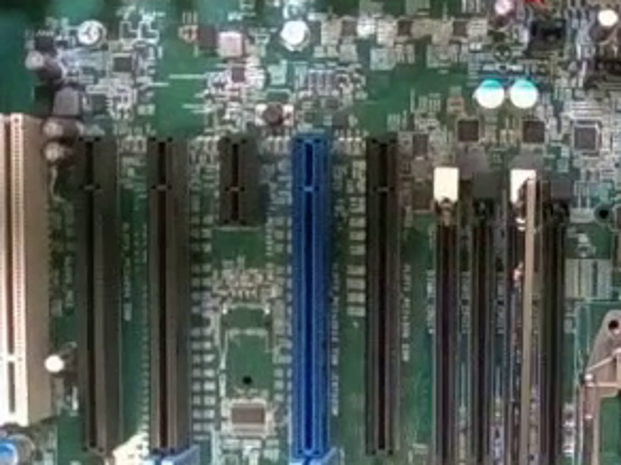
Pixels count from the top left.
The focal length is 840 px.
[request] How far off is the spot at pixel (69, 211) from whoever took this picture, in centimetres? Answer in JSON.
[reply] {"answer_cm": 25.6}
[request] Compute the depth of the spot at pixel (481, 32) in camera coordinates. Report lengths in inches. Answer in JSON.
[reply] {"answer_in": 9.4}
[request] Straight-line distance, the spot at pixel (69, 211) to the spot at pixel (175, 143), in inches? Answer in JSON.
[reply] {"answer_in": 1.6}
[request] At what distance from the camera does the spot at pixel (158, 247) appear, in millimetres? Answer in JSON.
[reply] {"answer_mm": 243}
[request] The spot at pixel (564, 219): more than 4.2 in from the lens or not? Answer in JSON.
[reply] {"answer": true}
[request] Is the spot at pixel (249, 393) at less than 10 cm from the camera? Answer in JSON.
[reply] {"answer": false}
